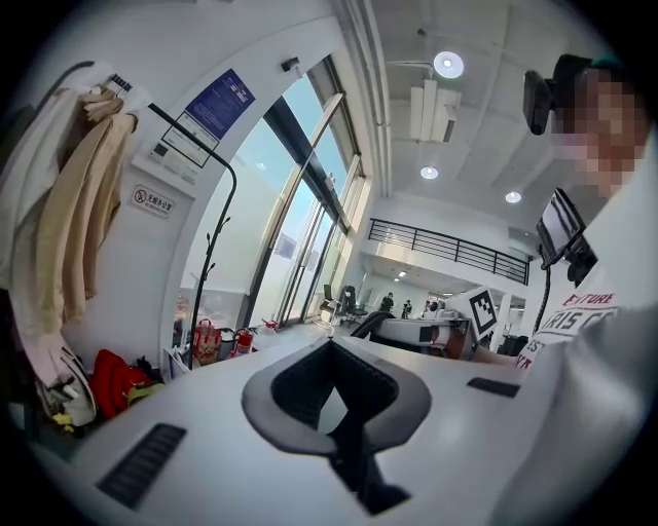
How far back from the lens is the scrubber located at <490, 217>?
not in this picture

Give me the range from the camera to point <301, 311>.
10.6 feet

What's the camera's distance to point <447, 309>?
0.7 feet

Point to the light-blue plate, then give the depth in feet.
not in view

